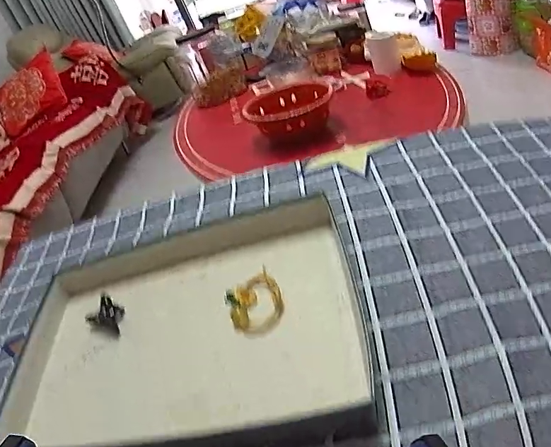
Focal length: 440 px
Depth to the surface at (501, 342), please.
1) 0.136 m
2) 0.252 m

2

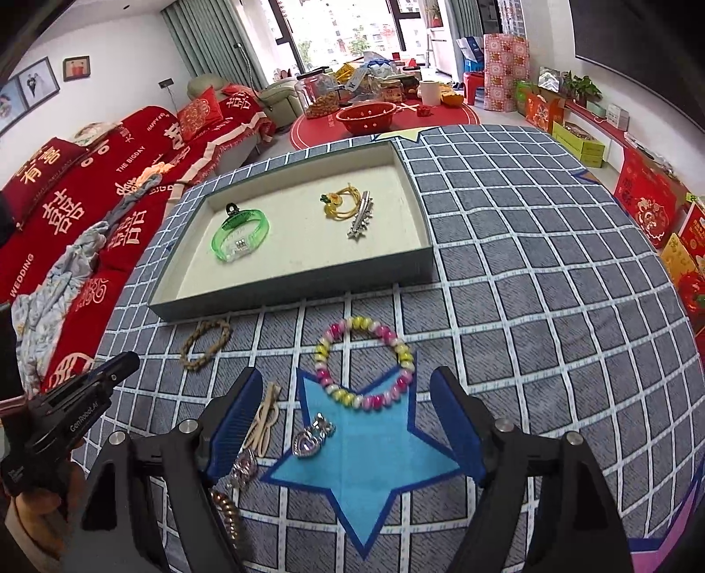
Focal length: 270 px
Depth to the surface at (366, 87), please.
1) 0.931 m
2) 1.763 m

1

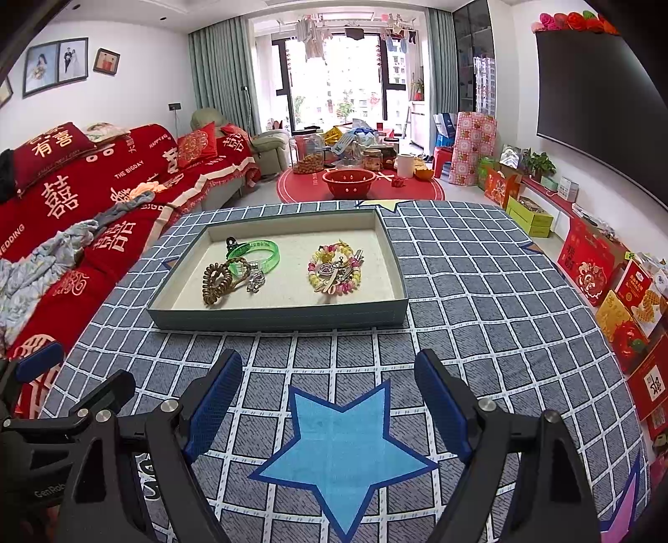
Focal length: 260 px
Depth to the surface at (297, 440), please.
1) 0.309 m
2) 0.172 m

2

